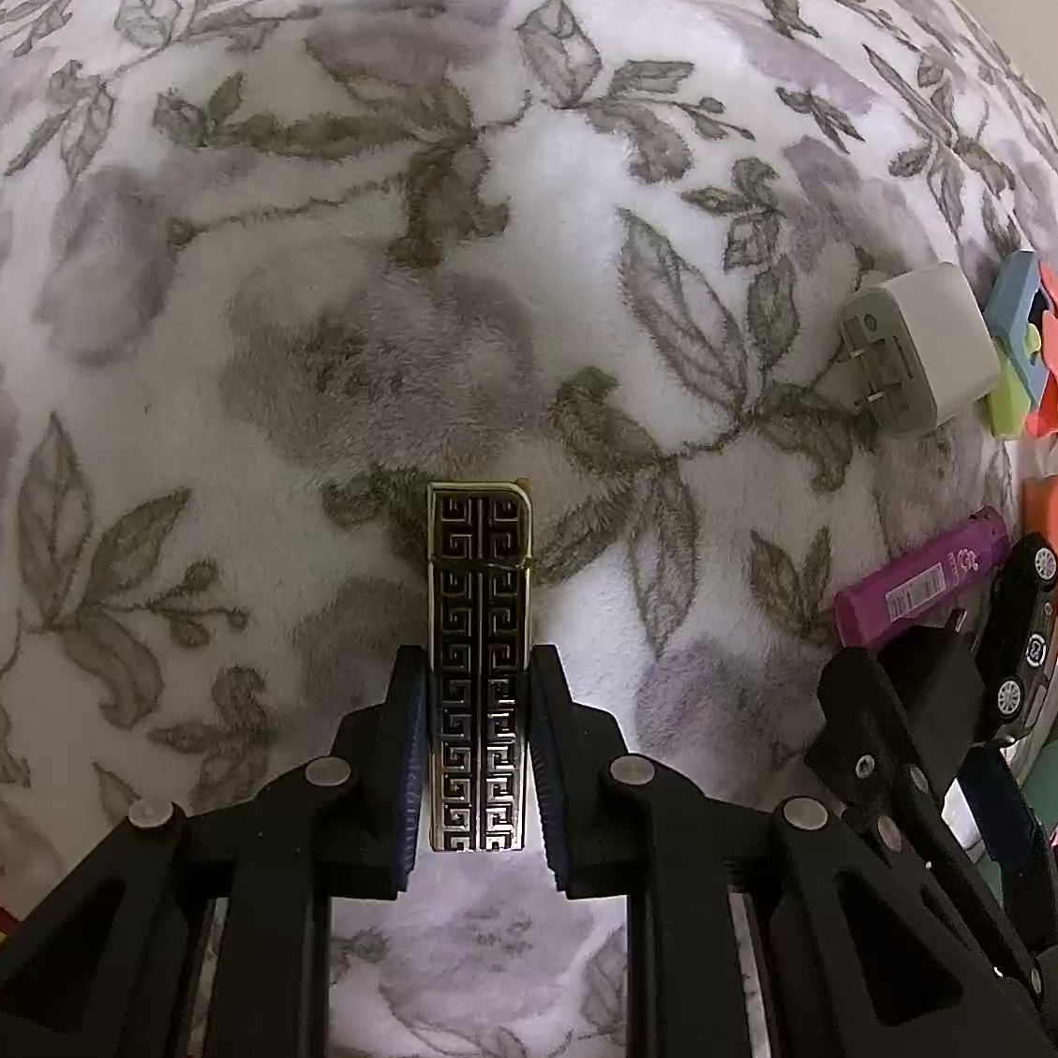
- With the gripper opened to 3 centimeters, will the patterned lighter at (480,622) fit between the fingers?
- Yes
- In this picture, how far from the camera is the patterned lighter at (480,622)?
- 11.2 centimeters
